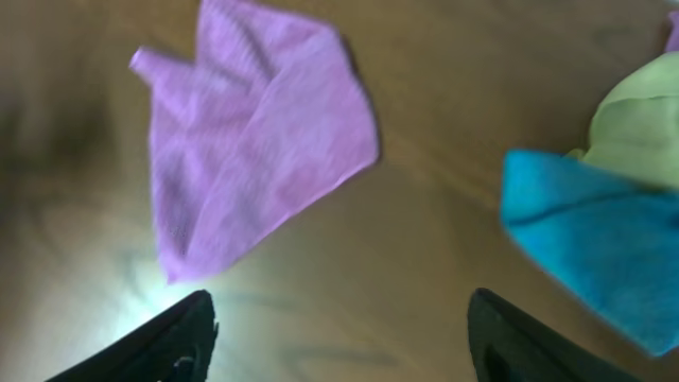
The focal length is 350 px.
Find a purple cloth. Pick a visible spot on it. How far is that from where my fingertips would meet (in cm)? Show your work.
Where the fingertips would meet: pixel (335, 315), depth ~ 9.5 cm
Purple cloth: pixel (265, 134), depth ~ 36.2 cm
Forward = object depth - fingertip depth = 36.2 - 9.5 = 26.7 cm
Right of the fingertips ~ -7.4 cm
Down from the fingertips ~ -9.3 cm
Total distance = sqrt(forward**2 + right**2 + down**2) = sqrt(26.7**2 + (-7.4)**2 + (-9.3)**2) = 29.2 cm
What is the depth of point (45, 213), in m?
0.351
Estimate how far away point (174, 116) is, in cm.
36.9
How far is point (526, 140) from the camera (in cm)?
38.3
